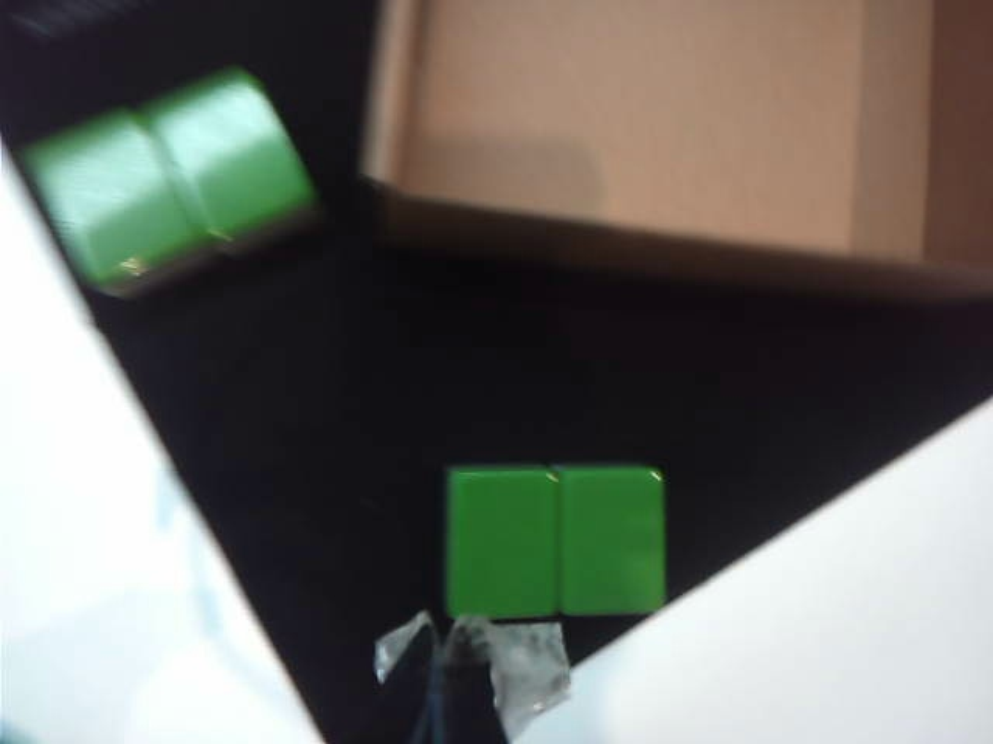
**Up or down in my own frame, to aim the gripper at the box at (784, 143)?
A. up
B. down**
A

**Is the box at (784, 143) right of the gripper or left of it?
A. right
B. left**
A

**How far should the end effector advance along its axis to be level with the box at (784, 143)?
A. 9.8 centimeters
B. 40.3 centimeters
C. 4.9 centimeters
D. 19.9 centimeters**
D

